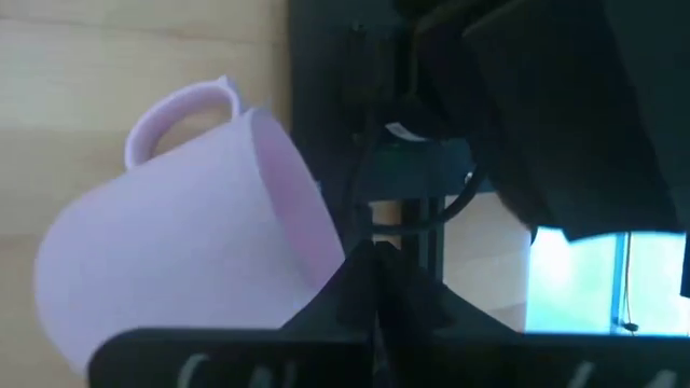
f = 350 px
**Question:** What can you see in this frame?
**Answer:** I can see a mug, a light wooden surface, dark robot hardware, a black cable, a bright window and the black gripper at the bottom edge.

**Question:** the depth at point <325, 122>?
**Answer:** 18 cm

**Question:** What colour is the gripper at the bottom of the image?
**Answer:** The gripper is black.

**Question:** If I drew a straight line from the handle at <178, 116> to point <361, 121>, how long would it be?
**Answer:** 9 cm

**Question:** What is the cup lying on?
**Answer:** The cup is on a light wooden surface.

